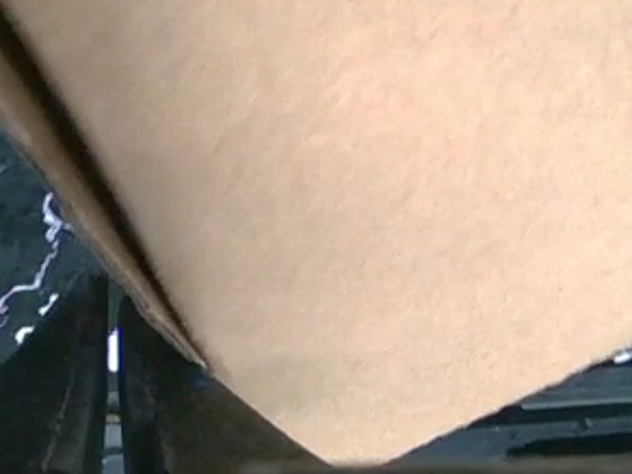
What's the depth to pixel (x=33, y=230) in millimetres? No need to be exact. Answer in a sentence.
The distance between the lens and pixel (x=33, y=230) is 186 millimetres.
What's the depth to pixel (x=247, y=453) in millimetres? No need to be exact. Answer in a sentence.
The distance between the lens and pixel (x=247, y=453) is 83 millimetres.
What's the depth to pixel (x=613, y=440) in millimetres? No need to be exact. Answer in a sentence.
The distance between the lens and pixel (x=613, y=440) is 397 millimetres.
What's the depth to pixel (x=120, y=200) in millimetres? No need to be exact. Answer in a sentence.
The distance between the lens and pixel (x=120, y=200) is 117 millimetres.
